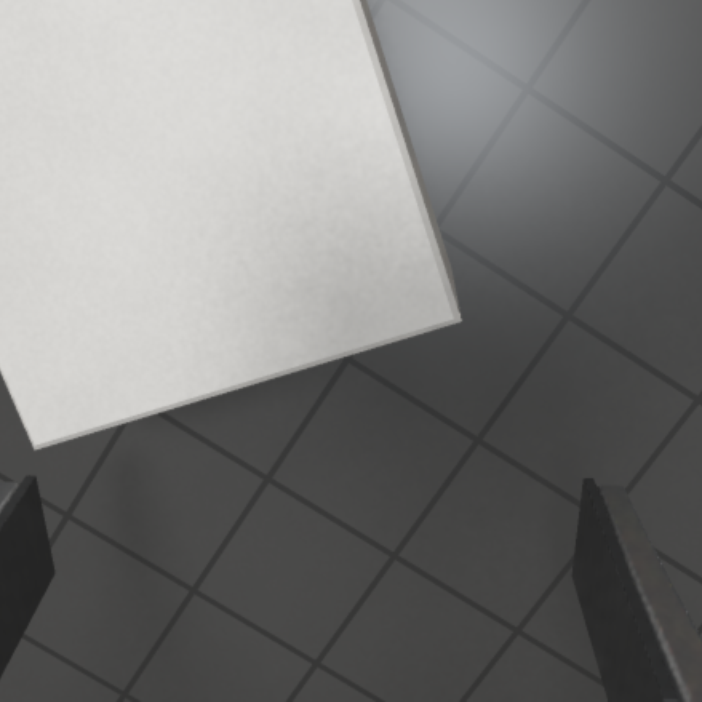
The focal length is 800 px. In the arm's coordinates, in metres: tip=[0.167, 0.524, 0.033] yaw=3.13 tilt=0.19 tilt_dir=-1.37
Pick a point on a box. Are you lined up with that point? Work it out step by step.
Box: pixel (135, 107)
Going straight down, the gripper lands at: (335, 433)
Error right in the picture ≈ -0.020 m
Error up in the picture ≈ 0.055 m
Picture right, in the arm's axes = (cos(yaw), sin(yaw)) = (cos(3.13), sin(3.13)) = (-1.000, 0.012)
Picture up, in the arm's axes = (-sin(yaw), cos(yaw)) = (-0.012, -1.000)
Move = error right × picture right + error up × picture up = -0.020 × (-1.000, 0.012) + 0.055 × (-0.012, -1.000) = (0.019, -0.055) m
New position = tip + move = (0.167, 0.524) + (0.019, -0.055) = (0.186, 0.469) m
Distance to move = √(0.019² + (-0.055)²) = 0.058 m
Lined up (within 0.02 m)? 0.058 ≥ 0.02, so no
